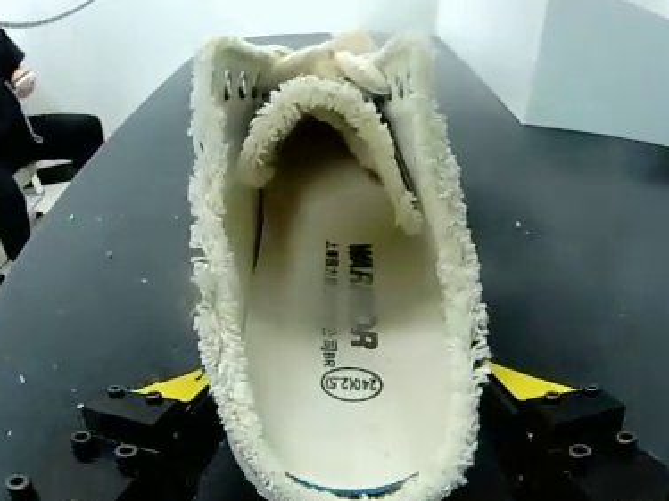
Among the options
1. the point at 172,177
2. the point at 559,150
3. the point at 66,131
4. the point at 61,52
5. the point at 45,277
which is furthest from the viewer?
the point at 61,52

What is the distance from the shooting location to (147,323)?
0.153m

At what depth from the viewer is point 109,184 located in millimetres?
239

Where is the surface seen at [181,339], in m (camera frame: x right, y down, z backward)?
(-0.065, 0.038, -0.147)

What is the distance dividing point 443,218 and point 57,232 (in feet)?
0.781

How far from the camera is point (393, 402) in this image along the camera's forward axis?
0.096 metres

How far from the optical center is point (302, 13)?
1.150 meters

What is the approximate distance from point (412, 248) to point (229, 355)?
2.90 inches

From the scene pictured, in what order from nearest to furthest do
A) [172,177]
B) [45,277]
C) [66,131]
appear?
[45,277], [172,177], [66,131]

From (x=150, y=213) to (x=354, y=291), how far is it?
0.151 metres

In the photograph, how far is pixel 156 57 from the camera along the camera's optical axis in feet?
4.085

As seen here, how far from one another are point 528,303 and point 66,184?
215.3 centimetres

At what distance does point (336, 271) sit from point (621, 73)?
0.333 m

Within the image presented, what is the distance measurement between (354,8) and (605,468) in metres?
1.405

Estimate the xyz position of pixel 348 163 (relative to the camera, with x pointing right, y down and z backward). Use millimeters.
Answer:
(6, -37, -155)

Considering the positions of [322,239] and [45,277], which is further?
[45,277]

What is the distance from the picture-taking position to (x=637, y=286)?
15.7 centimetres

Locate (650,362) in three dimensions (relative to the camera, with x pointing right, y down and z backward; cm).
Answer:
(14.5, 5.4, -12.3)

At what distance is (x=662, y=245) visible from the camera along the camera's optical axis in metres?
0.178

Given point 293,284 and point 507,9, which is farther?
point 507,9

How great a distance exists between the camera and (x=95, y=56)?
3.949ft

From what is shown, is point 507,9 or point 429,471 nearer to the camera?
point 429,471

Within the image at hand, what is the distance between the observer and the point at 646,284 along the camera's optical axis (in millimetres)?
157
